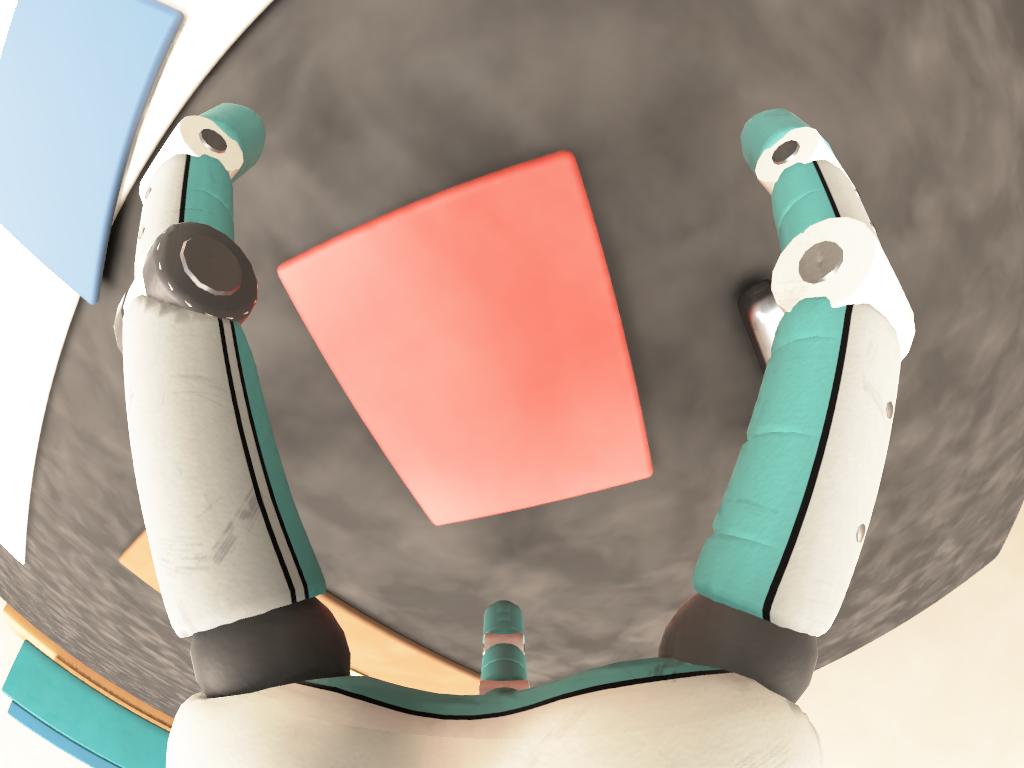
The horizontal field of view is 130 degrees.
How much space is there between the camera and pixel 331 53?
9.8cm

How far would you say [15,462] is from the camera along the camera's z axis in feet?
0.644

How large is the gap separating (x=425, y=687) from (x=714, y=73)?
43.3 cm

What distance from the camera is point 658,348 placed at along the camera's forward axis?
0.496 feet

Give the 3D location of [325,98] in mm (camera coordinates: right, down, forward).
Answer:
(-54, -83, 106)

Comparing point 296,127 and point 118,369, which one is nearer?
point 296,127

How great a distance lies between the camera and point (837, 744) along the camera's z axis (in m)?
0.593

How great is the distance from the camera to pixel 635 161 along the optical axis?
11.7cm

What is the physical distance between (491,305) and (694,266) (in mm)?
67

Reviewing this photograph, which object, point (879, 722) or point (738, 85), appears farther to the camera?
point (879, 722)

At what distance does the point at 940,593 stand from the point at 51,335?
0.790 m

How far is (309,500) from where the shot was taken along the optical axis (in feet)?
0.648

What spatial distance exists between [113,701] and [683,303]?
202.5 cm

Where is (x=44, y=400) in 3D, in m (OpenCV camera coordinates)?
(-0.273, 0.010, 0.162)

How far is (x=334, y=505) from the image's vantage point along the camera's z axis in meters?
0.199

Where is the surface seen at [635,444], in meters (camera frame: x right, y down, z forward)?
(0.047, 0.023, 0.167)

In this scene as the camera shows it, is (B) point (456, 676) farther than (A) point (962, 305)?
Yes

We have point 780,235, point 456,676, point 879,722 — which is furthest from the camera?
point 879,722

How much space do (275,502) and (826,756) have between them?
1.229 meters

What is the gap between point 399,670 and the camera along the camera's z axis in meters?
0.299

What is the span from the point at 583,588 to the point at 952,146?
281 mm

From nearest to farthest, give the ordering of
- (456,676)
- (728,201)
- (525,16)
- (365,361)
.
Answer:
(525,16) < (728,201) < (365,361) < (456,676)

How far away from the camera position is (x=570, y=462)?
0.172 m
